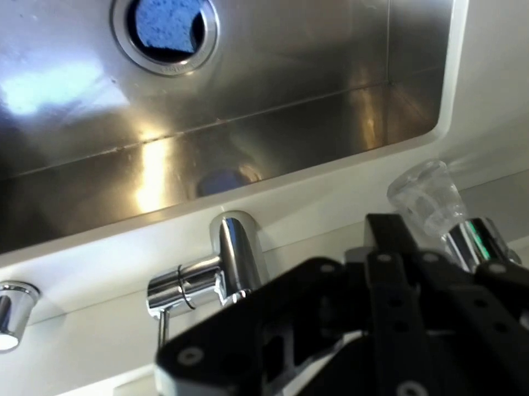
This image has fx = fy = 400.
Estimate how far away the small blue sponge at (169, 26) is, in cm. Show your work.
Actual size ≈ 6.2 cm
Endpoints: (135, 26), (190, 26)
Size in pixels = 190 − 135 = 55 px
Depth = focal length × actual size / size in pixels = 400 × 6.2 / 55 = 45.1 cm
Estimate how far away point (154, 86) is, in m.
0.517
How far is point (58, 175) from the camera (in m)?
0.540
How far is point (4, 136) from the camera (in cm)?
49.9
